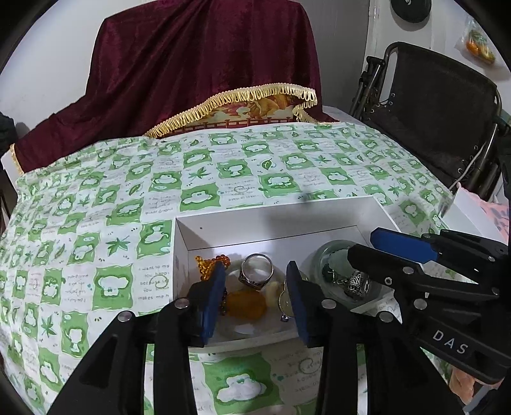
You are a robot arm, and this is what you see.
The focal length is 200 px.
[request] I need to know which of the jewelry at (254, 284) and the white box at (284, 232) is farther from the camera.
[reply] white box
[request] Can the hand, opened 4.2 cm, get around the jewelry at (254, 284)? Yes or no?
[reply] Yes.
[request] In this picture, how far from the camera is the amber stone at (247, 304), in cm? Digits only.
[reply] 13.1
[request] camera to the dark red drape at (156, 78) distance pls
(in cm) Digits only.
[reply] 24.7
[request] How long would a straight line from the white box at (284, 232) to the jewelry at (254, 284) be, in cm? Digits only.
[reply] 6.0
